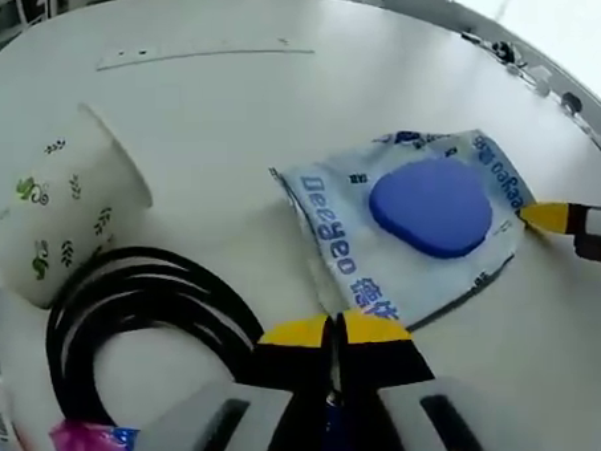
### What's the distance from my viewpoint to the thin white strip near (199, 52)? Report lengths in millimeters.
Around 275 millimeters.

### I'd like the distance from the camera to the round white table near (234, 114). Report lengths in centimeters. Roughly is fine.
Around 21 centimeters.

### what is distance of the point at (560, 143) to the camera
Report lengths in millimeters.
Approximately 374 millimeters.

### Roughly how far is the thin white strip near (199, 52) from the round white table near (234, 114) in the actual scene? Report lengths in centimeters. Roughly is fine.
About 15 centimeters.

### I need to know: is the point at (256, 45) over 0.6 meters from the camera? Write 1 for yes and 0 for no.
0

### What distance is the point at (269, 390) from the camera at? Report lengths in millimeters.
About 69 millimeters.

